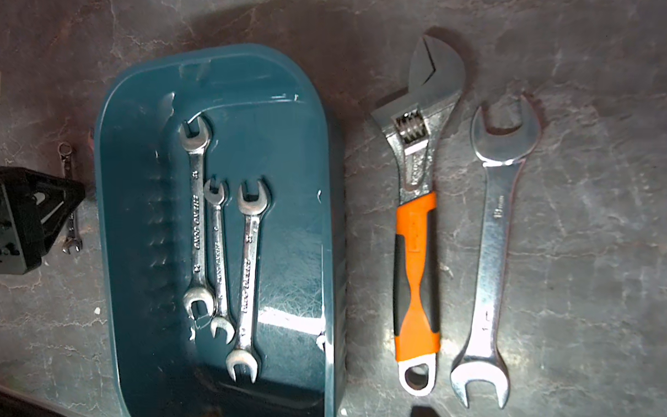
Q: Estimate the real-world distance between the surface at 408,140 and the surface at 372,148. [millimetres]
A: I get 27 millimetres.
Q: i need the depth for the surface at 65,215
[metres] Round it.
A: Its depth is about 0.31 metres.
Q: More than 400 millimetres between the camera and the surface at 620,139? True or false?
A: False
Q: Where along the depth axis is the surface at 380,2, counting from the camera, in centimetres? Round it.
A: That's 24 centimetres.
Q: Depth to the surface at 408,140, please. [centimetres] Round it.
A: Its depth is about 23 centimetres.
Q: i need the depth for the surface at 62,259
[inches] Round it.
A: That's 14 inches.
